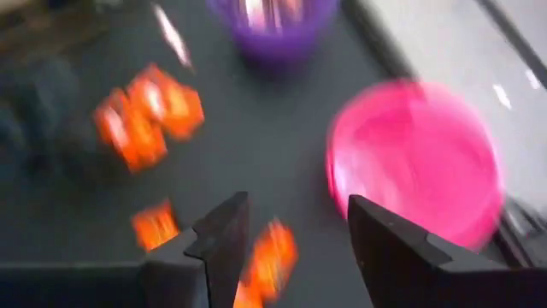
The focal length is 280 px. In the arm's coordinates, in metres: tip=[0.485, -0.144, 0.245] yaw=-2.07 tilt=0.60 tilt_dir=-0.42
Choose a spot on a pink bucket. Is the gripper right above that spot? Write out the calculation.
Pink bucket: at (414, 162)
Spot straight below the gripper: (292, 215)
Offset right in the image ≈ 0.129 m
Offset up in the image ≈ 0.053 m
Image right, in the arm's axes = (cos(yaw), sin(yaw)) = (cos(-2.07), sin(-2.07)) = (-0.479, -0.878)
Image up, in the arm's axes = (-sin(yaw), cos(yaw)) = (0.878, -0.479)
Move = offset right * image right + offset up * image up = 0.129 * (-0.479, -0.878) + 0.053 * (0.878, -0.479) = (-0.015, -0.139) m
Goal = tip + move = (0.485, -0.144) + (-0.015, -0.139) = (0.470, -0.283) m
Length of the move = sqrt((-0.015)^2 + (-0.139)^2) = 0.140 m
Lined up (within 0.02 m)? 0.140 >= 0.02, so no
